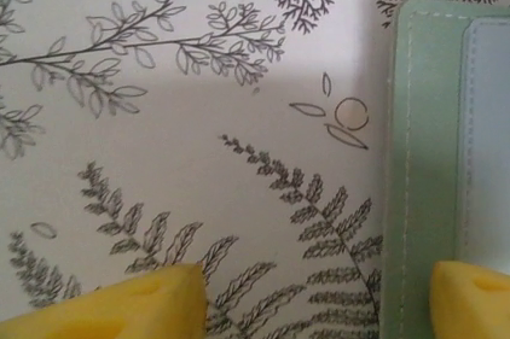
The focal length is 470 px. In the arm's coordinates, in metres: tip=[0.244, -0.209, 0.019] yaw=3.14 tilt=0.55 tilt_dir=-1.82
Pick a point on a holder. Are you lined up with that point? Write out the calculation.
Holder: at (422, 183)
Where the gripper would land: (315, 274)
Error right in the picture: about 0.022 m
Error up in the picture: about 0.019 m
Picture right, in the arm's axes = (cos(yaw), sin(yaw)) = (cos(3.14), sin(3.14)) = (-1.000, 0.002)
Picture up, in the arm's axes = (-sin(yaw), cos(yaw)) = (-0.002, -1.000)
Move = error right * picture right + error up * picture up = 0.022 * (-1.000, 0.002) + 0.019 * (-0.002, -1.000) = (-0.022, -0.019) m
Target = tip + move = (0.244, -0.209) + (-0.022, -0.019) = (0.222, -0.228) m
Distance to move = sqrt((-0.022)^2 + (-0.019)^2) = 0.029 m
Lined up (within 0.02 m)? 0.029 >= 0.02, so no
